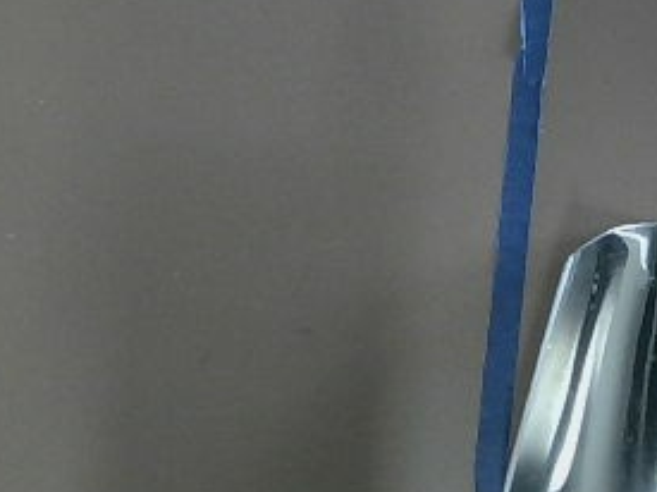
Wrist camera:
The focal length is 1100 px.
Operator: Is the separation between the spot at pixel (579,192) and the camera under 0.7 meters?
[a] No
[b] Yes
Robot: b
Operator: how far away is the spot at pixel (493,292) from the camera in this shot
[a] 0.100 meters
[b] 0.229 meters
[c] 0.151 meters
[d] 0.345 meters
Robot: d
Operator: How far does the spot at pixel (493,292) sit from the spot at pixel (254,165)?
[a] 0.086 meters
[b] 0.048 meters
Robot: a
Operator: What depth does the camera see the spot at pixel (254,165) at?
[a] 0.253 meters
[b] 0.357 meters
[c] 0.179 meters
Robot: b
